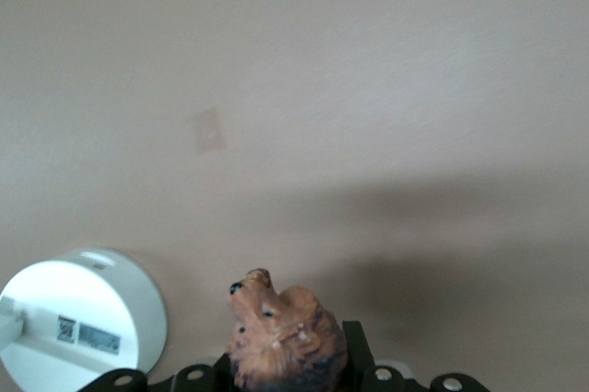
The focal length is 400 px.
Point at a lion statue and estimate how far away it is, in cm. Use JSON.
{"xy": [284, 335], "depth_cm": 10.0}
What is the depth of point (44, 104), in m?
0.30
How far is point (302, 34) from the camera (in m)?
0.26
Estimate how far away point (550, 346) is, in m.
0.26
